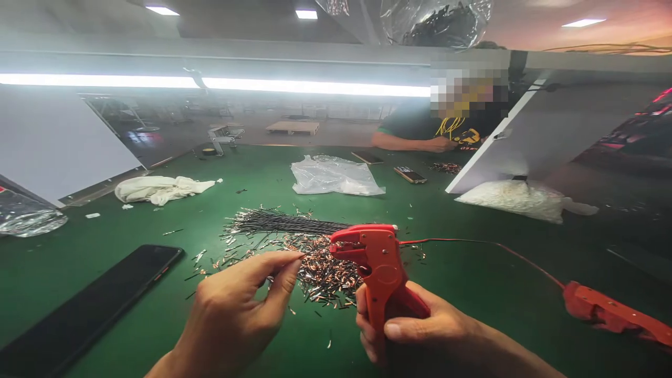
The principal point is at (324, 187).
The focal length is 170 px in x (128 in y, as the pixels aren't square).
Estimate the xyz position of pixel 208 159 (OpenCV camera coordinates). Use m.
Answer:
(-0.462, -0.150, 0.662)

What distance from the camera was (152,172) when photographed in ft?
1.844

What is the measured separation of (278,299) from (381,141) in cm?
95.0

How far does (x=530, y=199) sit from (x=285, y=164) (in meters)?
0.686

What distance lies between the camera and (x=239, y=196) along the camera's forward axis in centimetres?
44.5

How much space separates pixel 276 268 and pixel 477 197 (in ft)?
1.722

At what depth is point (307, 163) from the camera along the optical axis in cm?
53.9

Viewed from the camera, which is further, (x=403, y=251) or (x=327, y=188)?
(x=327, y=188)

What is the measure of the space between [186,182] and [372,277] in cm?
52.2

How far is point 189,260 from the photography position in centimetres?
27.9

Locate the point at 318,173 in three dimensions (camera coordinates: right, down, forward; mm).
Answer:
(-20, -59, 508)

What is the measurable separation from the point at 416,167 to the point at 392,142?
295 mm

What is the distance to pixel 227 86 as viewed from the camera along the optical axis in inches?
9.02

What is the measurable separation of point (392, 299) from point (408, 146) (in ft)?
2.740

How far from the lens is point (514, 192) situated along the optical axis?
0.396 meters

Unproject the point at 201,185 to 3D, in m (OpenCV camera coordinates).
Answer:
(-0.349, -0.008, 0.472)

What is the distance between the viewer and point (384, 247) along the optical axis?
167 millimetres

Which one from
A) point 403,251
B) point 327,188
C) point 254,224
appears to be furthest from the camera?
point 327,188

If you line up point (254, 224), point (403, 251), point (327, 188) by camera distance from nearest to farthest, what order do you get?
point (403, 251) < point (254, 224) < point (327, 188)

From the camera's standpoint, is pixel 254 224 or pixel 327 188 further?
pixel 327 188

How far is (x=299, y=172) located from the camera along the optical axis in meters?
0.494

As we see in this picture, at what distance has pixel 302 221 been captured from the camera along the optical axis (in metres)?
0.349
